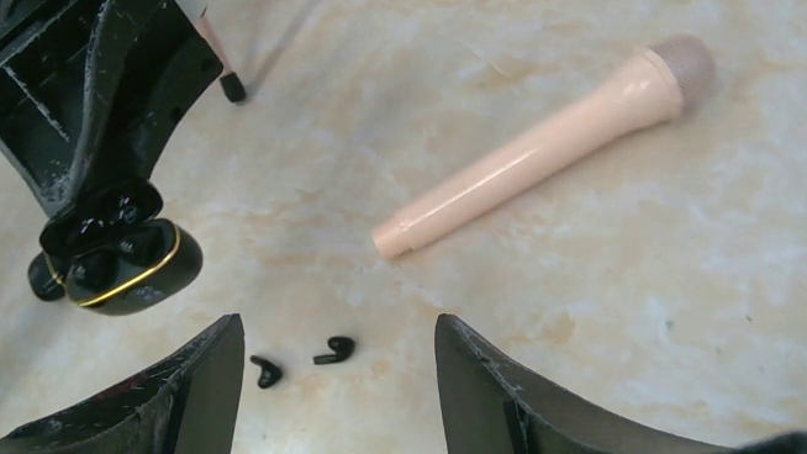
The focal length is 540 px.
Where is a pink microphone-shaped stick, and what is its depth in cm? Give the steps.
Location: (657, 86)
Edge pixels: (373, 230), (711, 56)
Span in the image = sqrt((711 - 373)**2 + (230 - 56)**2) = 380 px
Real span ~ 23.0 cm
Distance from the camera = focal length * real span / span in the image = 540 * 23.0 / 380 = 32.7 cm
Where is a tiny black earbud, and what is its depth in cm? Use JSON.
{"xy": [341, 344], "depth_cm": 34.9}
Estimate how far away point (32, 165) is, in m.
0.219
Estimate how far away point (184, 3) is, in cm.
27.8
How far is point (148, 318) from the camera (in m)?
0.435
